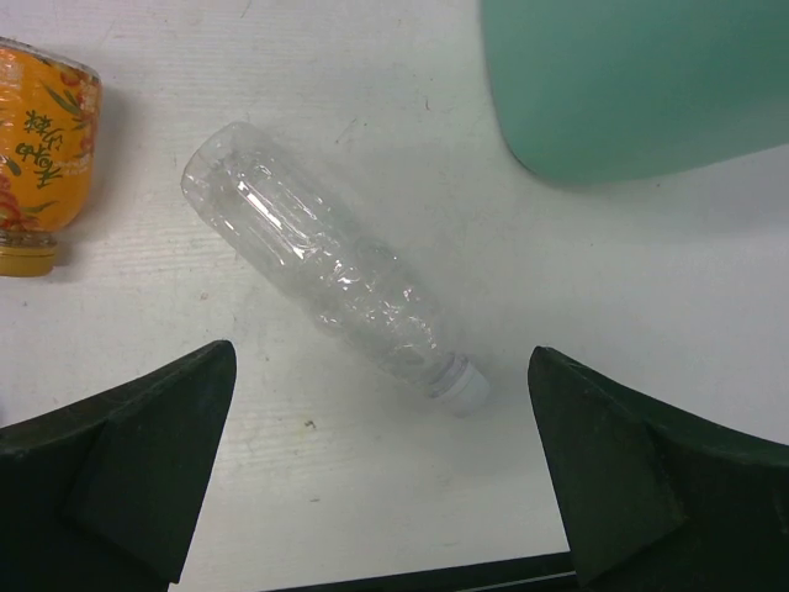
**Question:** Which direction and how far sideways to align the fingertips with the mint-green bin at <614, 89> (mm)?
**Answer:** Right 97 mm

**Question:** Which direction and how far sideways to align the fingertips with the bottle at <51, 93> (mm)?
**Answer:** Left 165 mm

**Question:** how far in front of the tool tip is the bottle at <51, 93>, along the approach
Give it in mm.
**Answer:** Around 146 mm

